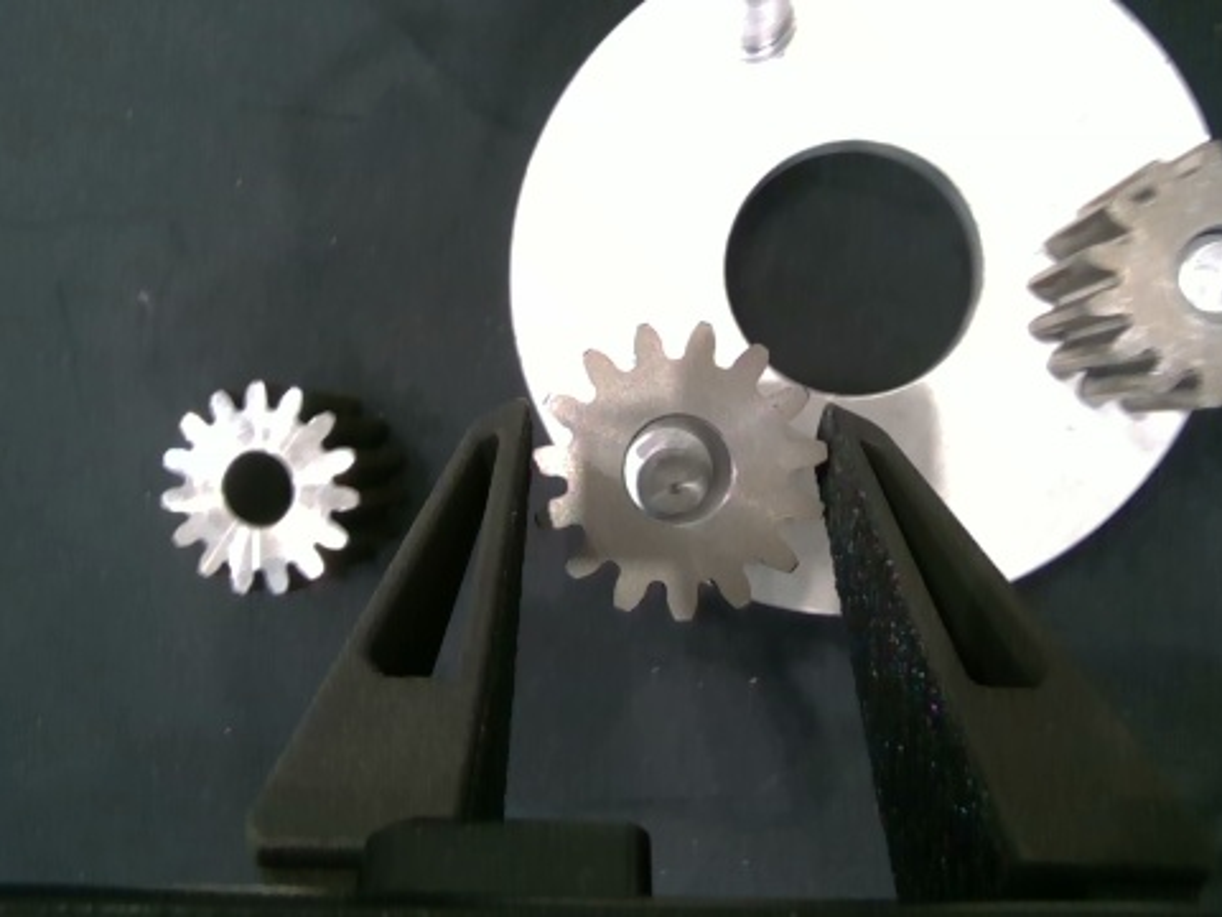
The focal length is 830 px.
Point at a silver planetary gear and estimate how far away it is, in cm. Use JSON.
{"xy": [1190, 289], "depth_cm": 13.4}
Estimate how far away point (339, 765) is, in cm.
6.9
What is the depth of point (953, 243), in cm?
16.8
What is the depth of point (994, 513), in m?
0.160
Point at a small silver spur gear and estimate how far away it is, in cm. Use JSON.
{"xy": [260, 495], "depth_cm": 16.7}
